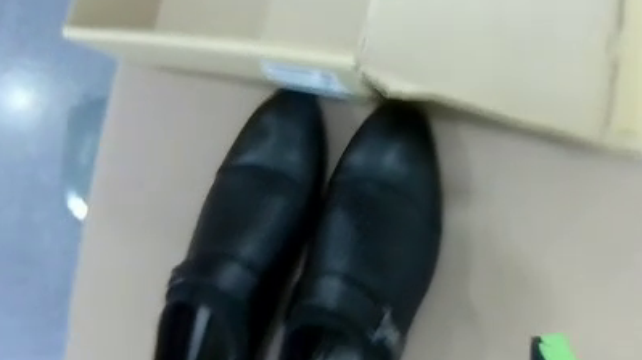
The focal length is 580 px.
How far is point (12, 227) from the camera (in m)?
1.625
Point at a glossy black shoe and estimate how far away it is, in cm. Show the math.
Position in the image: (372, 261)
Endpoints: (304, 269), (417, 307)
Size in pixels = sqrt((417 - 304)**2 + (307 - 269)**2) = 119 px
Actual size ~ 8.4 cm
Depth = focal length * actual size / size in pixels = 580 * 8.4 / 119 = 40.9 cm
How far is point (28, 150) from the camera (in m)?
1.585
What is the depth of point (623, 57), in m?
0.373
